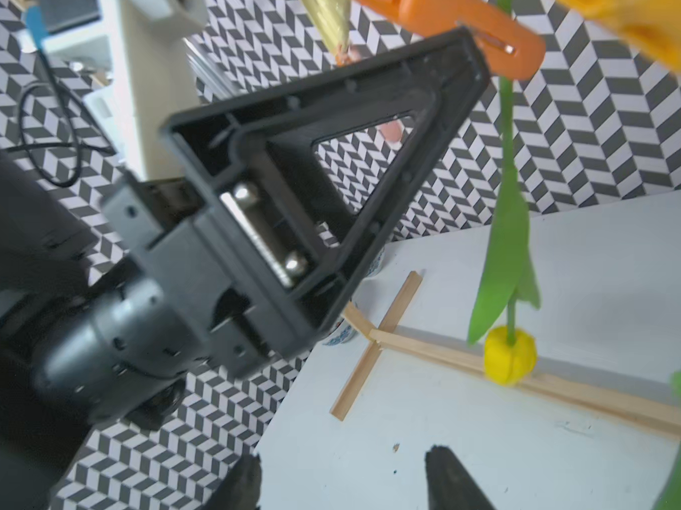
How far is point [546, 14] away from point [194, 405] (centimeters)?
74.9 cm
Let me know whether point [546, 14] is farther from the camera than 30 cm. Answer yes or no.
Yes
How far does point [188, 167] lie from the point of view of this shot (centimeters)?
8.6 cm
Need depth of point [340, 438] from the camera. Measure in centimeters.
47.8 cm
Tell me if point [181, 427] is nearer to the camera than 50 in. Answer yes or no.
Yes
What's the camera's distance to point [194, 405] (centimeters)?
63.0 cm
